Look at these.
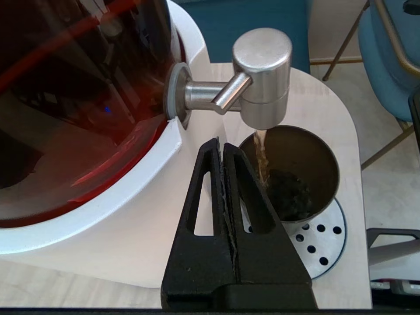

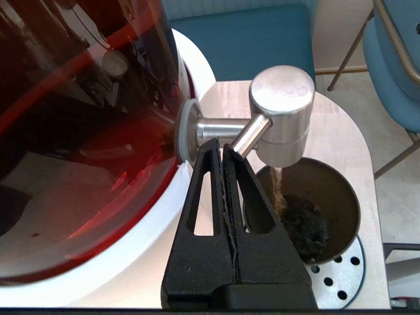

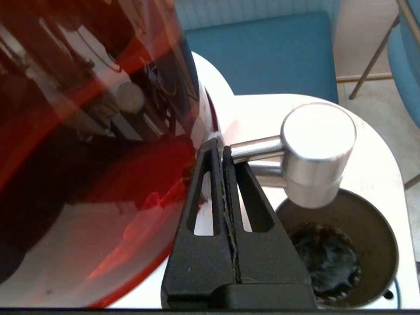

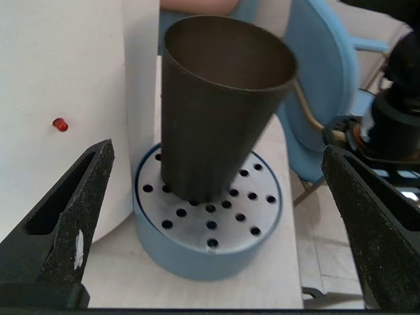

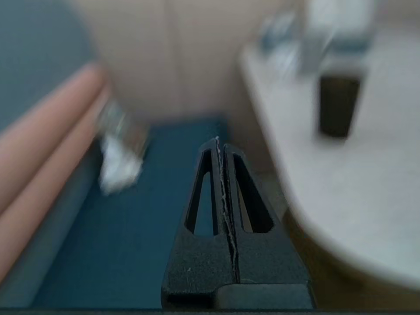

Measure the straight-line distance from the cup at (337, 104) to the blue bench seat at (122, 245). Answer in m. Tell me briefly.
Around 0.636 meters, point to point.
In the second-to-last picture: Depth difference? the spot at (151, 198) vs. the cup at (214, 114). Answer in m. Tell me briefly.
Roughly 0.062 meters farther from the camera.
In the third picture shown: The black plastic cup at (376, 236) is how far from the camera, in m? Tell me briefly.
The depth is 0.195 meters.
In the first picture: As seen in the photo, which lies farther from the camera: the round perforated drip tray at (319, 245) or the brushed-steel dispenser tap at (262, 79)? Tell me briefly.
The round perforated drip tray is deeper.
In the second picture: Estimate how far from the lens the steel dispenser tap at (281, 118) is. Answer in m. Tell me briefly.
Its depth is about 0.108 meters.
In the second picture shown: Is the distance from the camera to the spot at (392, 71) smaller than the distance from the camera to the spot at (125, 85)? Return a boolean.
False
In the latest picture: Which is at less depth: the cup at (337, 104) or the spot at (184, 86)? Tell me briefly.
The cup at (337, 104), it seems.
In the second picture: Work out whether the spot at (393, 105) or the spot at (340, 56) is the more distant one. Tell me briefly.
The spot at (340, 56) is further away.
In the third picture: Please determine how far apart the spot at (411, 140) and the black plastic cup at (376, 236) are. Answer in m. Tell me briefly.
My estimate is 1.164 meters.
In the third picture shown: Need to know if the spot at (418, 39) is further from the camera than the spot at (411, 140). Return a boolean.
False
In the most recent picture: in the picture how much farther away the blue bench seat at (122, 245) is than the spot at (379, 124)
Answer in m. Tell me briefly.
Just about 0.209 meters.
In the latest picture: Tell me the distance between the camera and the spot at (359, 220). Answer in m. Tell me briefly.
About 0.374 meters.
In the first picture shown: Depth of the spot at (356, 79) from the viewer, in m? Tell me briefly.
Close to 1.319 meters.
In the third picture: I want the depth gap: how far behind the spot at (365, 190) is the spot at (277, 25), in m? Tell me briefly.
Looks like 0.691 meters.
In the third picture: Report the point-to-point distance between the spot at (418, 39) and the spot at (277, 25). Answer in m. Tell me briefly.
My estimate is 0.485 meters.
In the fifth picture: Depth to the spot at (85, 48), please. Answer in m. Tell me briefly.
The depth is 1.151 meters.
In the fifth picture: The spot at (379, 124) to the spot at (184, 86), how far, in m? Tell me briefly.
That's roughly 0.992 meters.
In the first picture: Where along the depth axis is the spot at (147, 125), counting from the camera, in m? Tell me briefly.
Depth: 0.144 meters.
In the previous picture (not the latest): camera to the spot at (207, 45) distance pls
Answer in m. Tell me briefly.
The depth is 0.198 meters.
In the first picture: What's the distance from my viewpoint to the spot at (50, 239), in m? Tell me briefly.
The camera is 0.123 meters from the spot at (50, 239).
